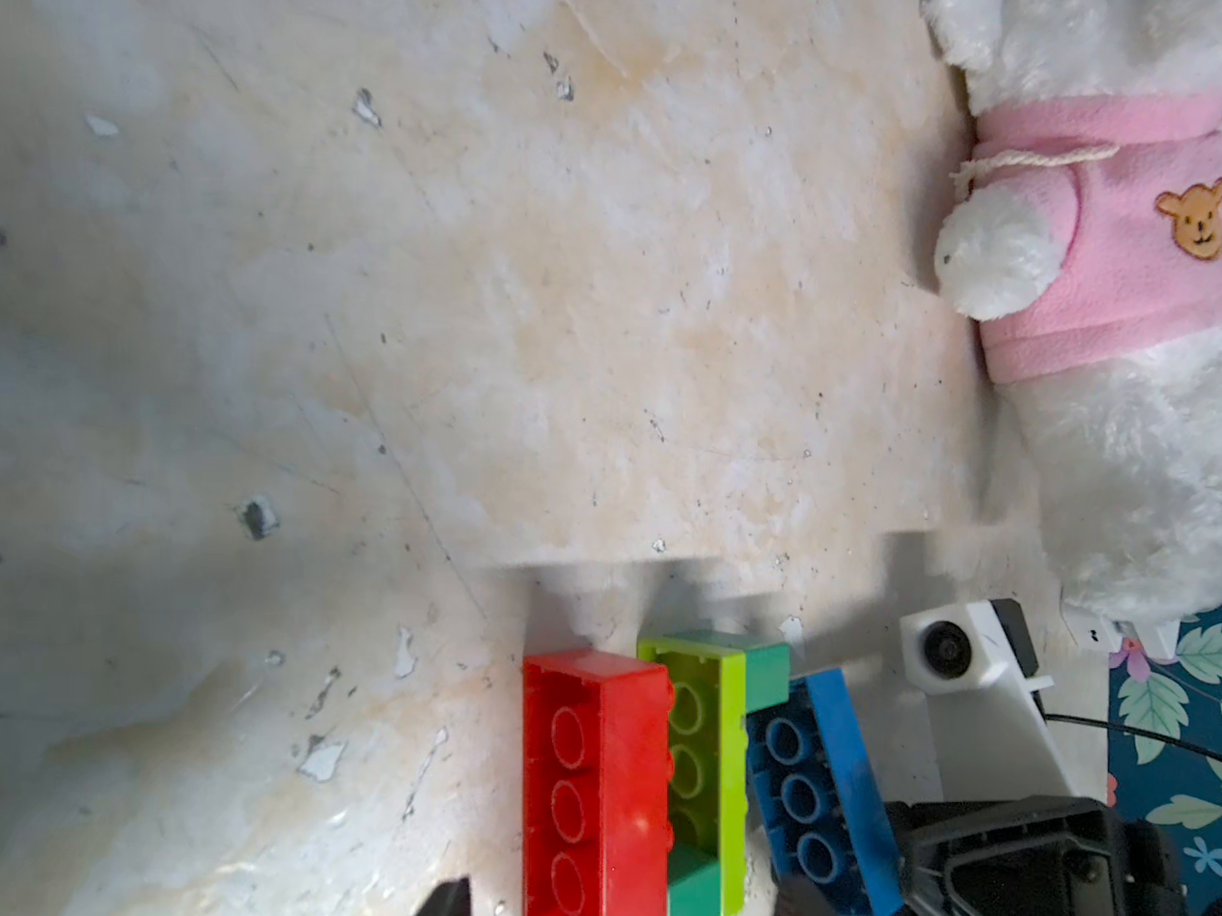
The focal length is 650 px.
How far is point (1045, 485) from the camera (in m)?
0.308
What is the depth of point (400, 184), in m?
0.137
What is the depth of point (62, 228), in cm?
10.2
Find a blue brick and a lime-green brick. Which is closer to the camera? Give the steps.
Blue brick: at (810, 767), depth ~ 19.2 cm
Lime-green brick: at (707, 799), depth ~ 16.5 cm
Compare the depths: 16.5 < 19.2
Answer: lime-green brick
